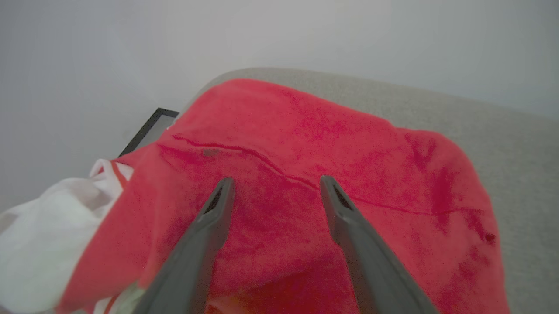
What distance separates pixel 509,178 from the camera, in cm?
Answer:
21.8
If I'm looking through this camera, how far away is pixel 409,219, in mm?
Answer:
190
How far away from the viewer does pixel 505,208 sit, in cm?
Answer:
19.5
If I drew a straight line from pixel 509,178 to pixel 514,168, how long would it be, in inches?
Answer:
0.8
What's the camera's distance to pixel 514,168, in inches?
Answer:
8.9
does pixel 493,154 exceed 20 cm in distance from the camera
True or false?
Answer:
True.
